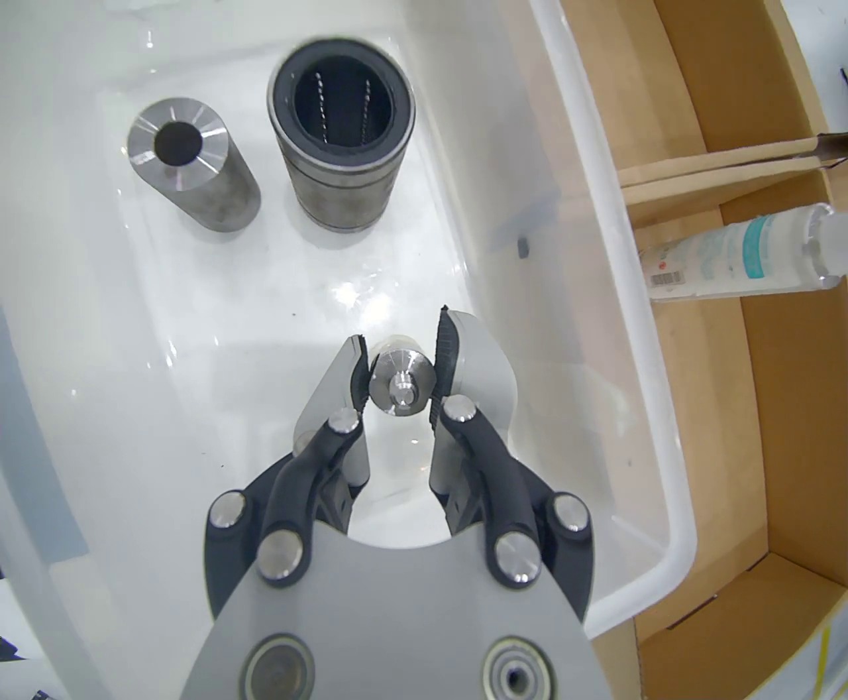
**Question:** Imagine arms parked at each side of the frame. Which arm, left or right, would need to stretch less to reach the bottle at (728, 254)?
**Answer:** right

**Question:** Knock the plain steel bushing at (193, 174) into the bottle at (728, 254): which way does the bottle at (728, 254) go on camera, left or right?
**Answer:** right

